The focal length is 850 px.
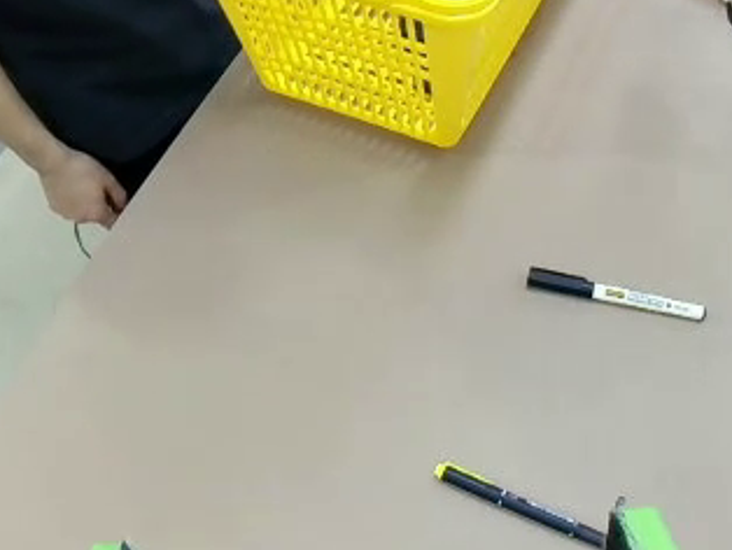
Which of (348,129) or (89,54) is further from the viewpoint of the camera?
(89,54)

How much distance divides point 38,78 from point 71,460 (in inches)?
17.46

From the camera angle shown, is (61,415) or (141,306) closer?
(61,415)

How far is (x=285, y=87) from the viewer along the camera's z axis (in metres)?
0.709

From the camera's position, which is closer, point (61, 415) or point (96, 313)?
point (61, 415)

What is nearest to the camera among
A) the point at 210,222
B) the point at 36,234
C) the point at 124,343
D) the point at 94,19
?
the point at 124,343

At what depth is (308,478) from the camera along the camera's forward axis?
56.0 centimetres

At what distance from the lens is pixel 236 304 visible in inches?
25.05

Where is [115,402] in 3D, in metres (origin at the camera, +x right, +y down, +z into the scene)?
(-0.184, 0.094, 0.599)

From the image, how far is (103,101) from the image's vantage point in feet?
2.844

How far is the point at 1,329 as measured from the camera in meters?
1.682

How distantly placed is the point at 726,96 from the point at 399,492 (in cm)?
46.6

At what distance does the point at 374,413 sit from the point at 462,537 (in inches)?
4.22

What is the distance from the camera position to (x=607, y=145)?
693mm

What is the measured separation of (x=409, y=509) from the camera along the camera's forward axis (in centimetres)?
54.4

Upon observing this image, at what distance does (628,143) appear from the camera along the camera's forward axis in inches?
27.30

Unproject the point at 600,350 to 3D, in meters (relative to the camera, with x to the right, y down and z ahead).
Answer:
(0.170, 0.054, 0.595)

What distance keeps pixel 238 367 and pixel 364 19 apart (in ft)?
0.869

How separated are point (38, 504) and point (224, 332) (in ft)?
0.621

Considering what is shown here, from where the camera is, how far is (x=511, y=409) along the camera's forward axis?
0.577m

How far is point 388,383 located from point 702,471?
0.758 feet

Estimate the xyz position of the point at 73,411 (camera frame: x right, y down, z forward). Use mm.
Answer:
(-217, 102, 598)

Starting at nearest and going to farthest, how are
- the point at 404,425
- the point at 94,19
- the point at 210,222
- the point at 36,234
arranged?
the point at 404,425
the point at 210,222
the point at 94,19
the point at 36,234
